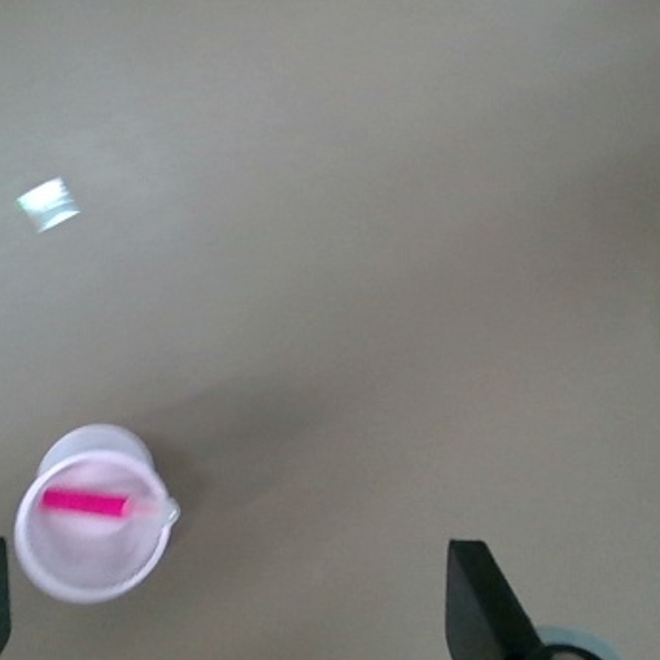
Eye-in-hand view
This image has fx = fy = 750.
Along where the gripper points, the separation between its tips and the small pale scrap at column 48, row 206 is 0.379 m.
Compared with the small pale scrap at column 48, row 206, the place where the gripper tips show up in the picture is lower.
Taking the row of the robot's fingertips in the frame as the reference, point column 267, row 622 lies below it.
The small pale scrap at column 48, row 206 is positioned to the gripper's left.
